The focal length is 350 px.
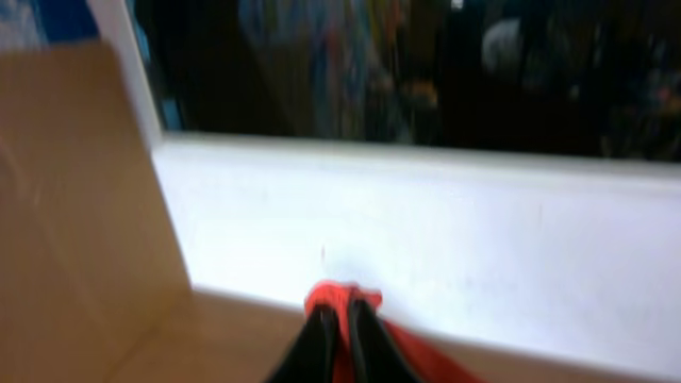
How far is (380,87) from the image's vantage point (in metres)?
0.543

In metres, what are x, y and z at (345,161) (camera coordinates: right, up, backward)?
(0.004, 0.053, -0.590)

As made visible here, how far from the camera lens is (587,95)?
0.476 metres

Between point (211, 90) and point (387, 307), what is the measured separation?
0.540 meters

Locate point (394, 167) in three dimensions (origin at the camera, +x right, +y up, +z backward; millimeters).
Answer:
(84, 40, -568)

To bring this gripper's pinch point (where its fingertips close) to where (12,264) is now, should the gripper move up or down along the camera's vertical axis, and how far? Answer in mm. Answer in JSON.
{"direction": "down", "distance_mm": 66}

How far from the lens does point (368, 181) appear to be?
1.939 feet

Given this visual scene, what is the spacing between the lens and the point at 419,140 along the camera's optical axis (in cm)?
56.4

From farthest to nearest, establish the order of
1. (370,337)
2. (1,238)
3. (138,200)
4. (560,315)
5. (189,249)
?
(189,249), (138,200), (560,315), (1,238), (370,337)

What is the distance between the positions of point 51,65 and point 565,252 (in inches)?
32.46

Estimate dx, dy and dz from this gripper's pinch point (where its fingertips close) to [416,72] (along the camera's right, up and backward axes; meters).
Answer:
(0.112, 0.214, -0.425)

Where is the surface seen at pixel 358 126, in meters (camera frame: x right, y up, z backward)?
(0.025, 0.111, -0.581)

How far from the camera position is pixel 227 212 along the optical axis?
71.3cm

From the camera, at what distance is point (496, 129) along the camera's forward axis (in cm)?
52.6

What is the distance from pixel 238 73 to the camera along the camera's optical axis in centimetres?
59.5

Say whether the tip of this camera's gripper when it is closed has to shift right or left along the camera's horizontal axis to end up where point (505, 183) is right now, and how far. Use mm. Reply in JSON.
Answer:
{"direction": "right", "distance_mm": 250}

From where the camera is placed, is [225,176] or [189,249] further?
[189,249]

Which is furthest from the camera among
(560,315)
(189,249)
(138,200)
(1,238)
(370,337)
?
(189,249)

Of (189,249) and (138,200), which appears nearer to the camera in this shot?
(138,200)

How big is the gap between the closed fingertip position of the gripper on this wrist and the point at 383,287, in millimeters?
614

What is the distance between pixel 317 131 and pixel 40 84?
1.321ft

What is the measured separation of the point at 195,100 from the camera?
0.643 metres

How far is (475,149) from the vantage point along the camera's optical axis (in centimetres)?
54.7

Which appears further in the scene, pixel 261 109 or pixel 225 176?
pixel 225 176

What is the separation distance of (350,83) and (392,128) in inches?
3.86

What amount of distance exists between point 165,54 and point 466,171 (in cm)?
56.1

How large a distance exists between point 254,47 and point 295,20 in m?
0.084
